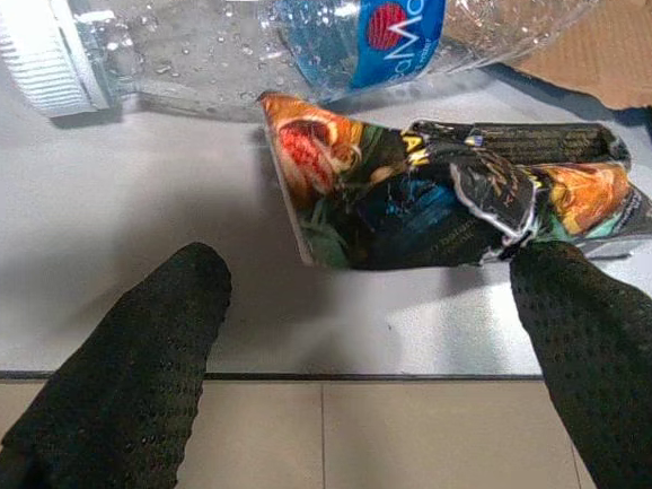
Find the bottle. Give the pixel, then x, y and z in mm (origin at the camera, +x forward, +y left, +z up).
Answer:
(307, 22), at (102, 4, 50)

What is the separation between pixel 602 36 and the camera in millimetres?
186

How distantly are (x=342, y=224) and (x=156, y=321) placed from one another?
37mm

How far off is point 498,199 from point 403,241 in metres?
0.019

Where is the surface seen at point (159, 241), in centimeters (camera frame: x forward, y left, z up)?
(11.1, 4.0, 0.1)

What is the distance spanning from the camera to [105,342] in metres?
0.065

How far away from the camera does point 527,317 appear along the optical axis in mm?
91

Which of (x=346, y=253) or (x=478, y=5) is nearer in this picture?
(x=346, y=253)

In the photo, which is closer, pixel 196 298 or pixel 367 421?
pixel 196 298

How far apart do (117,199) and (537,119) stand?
0.464ft

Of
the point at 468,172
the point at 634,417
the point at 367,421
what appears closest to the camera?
the point at 634,417

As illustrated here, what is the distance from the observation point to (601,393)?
6.8cm

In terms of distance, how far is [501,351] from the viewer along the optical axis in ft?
0.399

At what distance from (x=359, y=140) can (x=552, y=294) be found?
4.5cm

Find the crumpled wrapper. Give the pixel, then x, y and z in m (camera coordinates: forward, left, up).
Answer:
[455, 197], at (0.081, -0.023, 0.009)

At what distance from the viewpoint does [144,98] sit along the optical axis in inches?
4.73

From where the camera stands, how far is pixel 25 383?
94 millimetres

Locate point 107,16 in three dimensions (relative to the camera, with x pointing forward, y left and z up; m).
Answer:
(0.094, 0.045, 0.047)

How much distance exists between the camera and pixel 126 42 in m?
0.097
